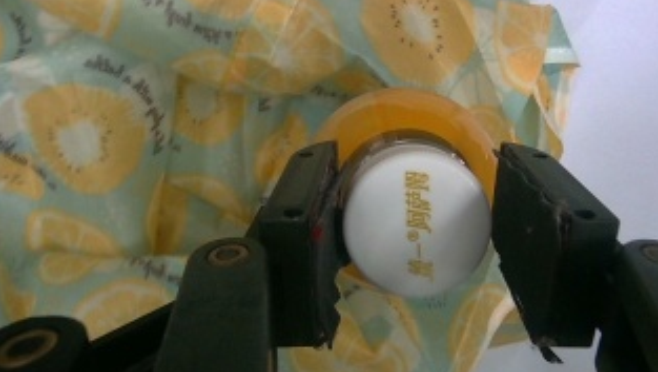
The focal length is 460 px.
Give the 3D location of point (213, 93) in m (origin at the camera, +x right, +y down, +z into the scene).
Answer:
(-0.056, -0.046, 0.230)

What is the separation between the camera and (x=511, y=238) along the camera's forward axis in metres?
0.091

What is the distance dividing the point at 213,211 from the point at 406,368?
128 mm

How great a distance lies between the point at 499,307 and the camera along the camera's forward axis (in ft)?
0.670

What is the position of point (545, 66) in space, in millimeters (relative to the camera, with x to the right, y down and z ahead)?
(97, -54, 193)

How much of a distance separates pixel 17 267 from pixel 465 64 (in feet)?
0.674

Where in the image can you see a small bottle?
[404, 114]

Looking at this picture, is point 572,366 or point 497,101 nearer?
point 497,101

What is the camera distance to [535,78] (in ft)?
0.562

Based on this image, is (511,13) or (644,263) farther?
(511,13)

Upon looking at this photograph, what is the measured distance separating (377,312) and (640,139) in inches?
7.20

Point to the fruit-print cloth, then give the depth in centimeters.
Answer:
(89, 135), 19.3 centimeters

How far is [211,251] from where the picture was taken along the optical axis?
7.7 centimetres

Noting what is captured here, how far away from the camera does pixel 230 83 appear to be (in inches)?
7.09

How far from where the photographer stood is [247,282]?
0.069 metres

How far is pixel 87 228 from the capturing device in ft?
0.689

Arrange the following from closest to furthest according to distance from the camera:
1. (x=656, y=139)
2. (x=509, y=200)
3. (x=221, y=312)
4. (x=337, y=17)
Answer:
(x=221, y=312), (x=509, y=200), (x=337, y=17), (x=656, y=139)

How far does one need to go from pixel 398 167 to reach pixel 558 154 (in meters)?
0.160

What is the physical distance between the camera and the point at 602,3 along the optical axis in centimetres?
23.0
